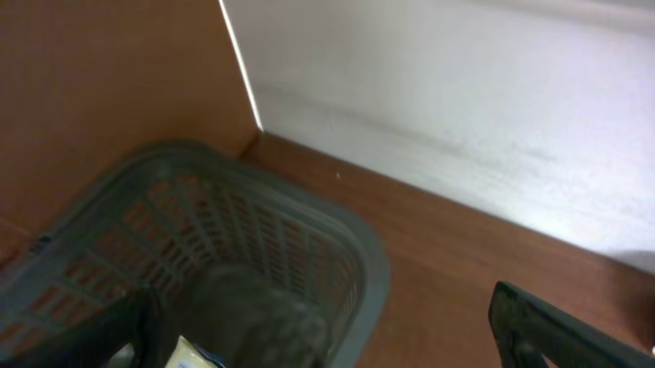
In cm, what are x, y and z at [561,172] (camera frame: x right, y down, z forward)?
(34.8, -1.9, 49.1)

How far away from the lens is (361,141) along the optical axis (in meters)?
0.643

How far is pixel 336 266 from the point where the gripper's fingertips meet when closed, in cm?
26.4

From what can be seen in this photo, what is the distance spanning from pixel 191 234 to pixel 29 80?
0.242 m

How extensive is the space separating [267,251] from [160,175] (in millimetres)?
165

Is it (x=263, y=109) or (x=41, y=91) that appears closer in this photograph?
(x=41, y=91)

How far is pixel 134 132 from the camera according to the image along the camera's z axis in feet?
1.505

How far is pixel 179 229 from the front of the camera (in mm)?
433

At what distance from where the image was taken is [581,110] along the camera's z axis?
0.412 metres

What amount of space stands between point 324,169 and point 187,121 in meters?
0.282

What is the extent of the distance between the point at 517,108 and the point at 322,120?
33.5cm

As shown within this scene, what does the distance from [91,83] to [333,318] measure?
0.424 meters

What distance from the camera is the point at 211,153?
14.03 inches

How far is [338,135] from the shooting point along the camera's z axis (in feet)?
2.172

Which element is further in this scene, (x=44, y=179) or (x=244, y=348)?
(x=244, y=348)

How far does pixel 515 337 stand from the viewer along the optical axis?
3.22 inches

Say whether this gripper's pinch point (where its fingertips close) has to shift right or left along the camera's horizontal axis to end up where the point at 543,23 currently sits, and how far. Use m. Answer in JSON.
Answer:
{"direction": "right", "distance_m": 0.238}

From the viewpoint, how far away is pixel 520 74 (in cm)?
41.3

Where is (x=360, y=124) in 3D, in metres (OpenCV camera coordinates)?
(0.059, -0.111, 0.611)

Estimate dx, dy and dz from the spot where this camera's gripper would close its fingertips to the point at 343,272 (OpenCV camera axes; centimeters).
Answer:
(1.6, 5.7, 25.0)

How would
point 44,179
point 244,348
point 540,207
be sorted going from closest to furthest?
point 44,179, point 244,348, point 540,207

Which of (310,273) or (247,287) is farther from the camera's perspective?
(247,287)

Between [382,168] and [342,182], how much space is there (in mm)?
86

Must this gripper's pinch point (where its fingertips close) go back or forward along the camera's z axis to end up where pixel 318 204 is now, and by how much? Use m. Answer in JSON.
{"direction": "forward", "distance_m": 0.224}

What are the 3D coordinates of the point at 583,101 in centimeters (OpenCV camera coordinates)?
(31.4, -10.2, 40.4)

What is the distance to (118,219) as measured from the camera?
0.348m

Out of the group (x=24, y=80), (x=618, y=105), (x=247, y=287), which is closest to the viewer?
(x=24, y=80)
